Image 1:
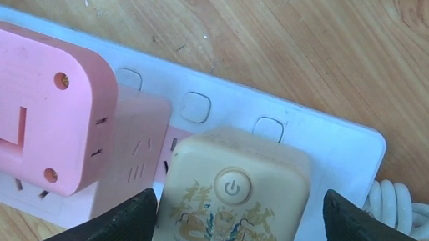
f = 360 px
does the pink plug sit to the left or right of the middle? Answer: left
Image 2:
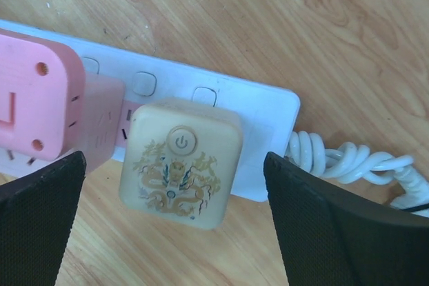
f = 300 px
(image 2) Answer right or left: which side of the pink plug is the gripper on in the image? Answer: right
